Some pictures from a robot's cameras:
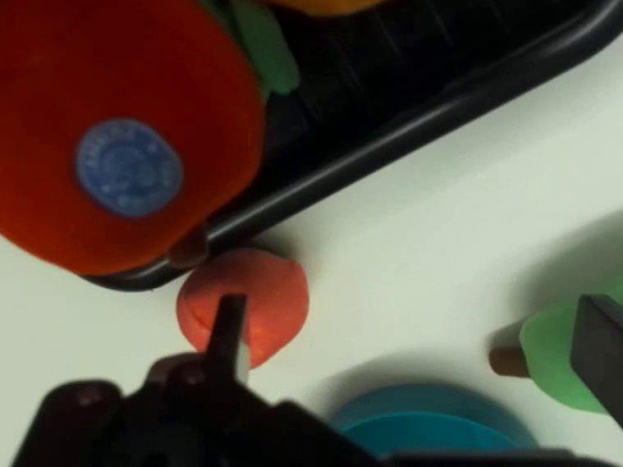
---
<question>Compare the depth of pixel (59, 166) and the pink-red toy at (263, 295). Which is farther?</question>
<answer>The pink-red toy at (263, 295).</answer>
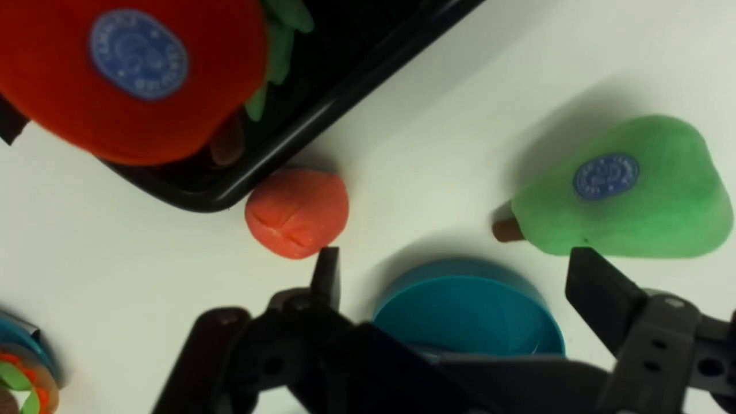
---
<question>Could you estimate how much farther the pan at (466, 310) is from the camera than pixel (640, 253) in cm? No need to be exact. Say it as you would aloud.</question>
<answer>Eight centimetres.</answer>
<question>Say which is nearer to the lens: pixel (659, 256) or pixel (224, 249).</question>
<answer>Pixel (659, 256).</answer>
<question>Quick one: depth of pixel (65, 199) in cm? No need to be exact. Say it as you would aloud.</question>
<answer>Twenty-seven centimetres.</answer>
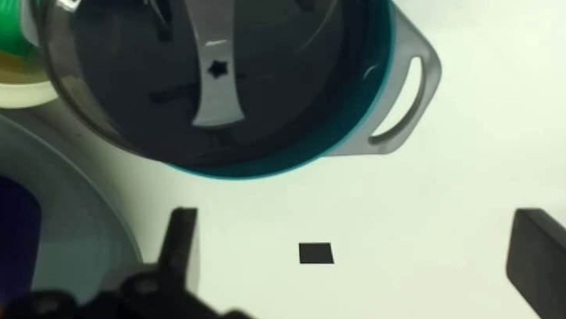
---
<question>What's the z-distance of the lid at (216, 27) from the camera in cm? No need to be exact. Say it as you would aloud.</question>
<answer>Eighteen centimetres.</answer>
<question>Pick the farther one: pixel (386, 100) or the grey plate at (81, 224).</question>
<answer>The grey plate at (81, 224).</answer>
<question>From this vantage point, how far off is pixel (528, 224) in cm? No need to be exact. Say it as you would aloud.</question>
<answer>Fifteen centimetres.</answer>
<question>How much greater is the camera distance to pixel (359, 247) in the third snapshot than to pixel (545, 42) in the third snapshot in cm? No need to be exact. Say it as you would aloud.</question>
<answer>Eight centimetres.</answer>
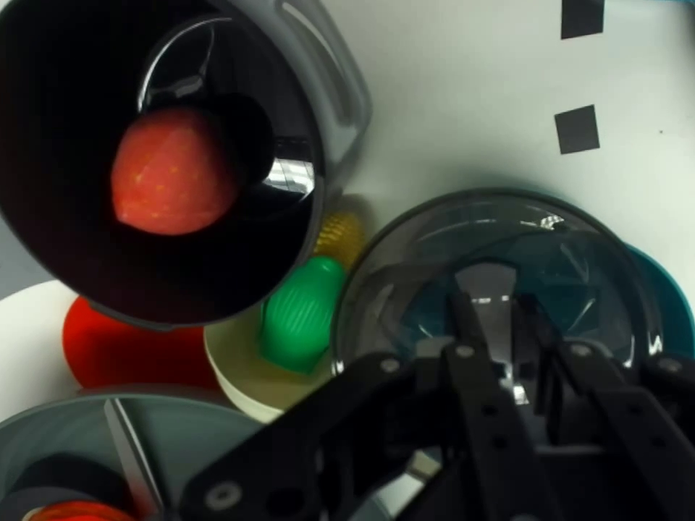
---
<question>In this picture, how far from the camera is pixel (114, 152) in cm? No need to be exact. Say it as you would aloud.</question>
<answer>Twenty-three centimetres.</answer>
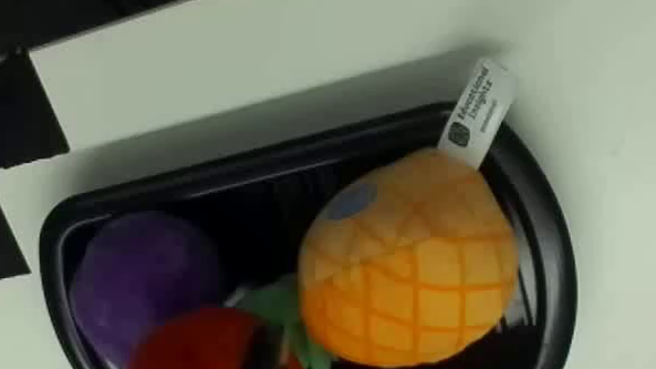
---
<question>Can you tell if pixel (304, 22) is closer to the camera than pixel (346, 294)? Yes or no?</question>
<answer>No.</answer>
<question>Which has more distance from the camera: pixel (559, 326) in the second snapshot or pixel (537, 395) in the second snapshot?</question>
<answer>Pixel (559, 326) in the second snapshot.</answer>
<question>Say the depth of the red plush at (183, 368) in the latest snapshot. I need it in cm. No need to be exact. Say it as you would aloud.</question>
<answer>Thirty-two centimetres.</answer>
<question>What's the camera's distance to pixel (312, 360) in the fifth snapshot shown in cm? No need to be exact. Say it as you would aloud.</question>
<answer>Thirty-eight centimetres.</answer>
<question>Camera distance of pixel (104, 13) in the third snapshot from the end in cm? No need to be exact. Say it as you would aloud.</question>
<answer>Eighteen centimetres.</answer>
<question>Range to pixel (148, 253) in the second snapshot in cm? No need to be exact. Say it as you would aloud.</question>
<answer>Twenty-eight centimetres.</answer>
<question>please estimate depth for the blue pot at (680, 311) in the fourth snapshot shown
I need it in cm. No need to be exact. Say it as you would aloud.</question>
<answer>Eighteen centimetres.</answer>
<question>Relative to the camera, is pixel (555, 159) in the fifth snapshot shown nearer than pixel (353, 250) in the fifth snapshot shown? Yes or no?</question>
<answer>No.</answer>
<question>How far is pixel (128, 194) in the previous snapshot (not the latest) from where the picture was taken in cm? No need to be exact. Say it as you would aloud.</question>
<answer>Twenty-one centimetres.</answer>
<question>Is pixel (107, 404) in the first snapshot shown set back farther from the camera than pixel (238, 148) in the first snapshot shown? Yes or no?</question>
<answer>No.</answer>
